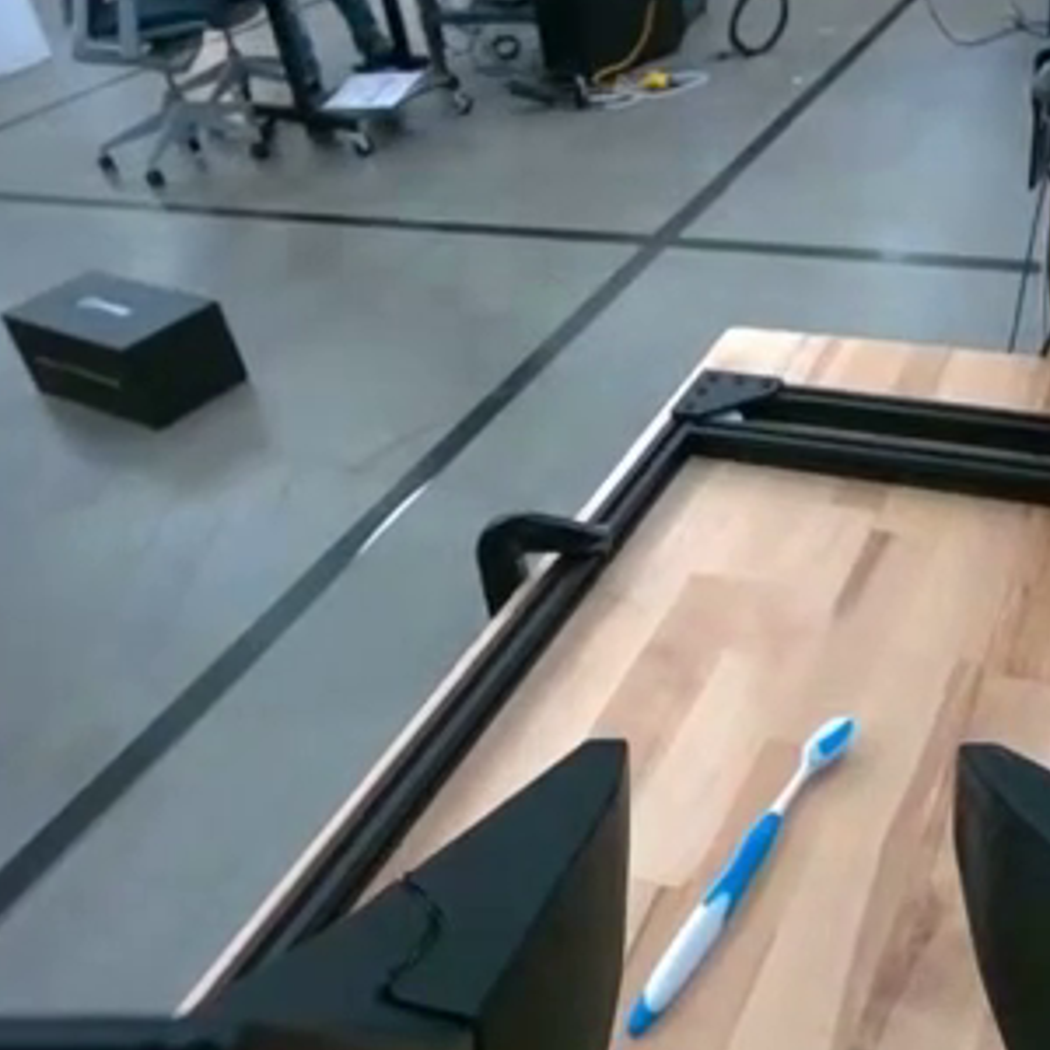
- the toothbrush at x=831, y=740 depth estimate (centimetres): 53.8
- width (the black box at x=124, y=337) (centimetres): 32.3
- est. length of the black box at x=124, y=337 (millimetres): 606
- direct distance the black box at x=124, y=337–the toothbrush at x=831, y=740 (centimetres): 253.7
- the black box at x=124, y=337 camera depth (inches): 101.6
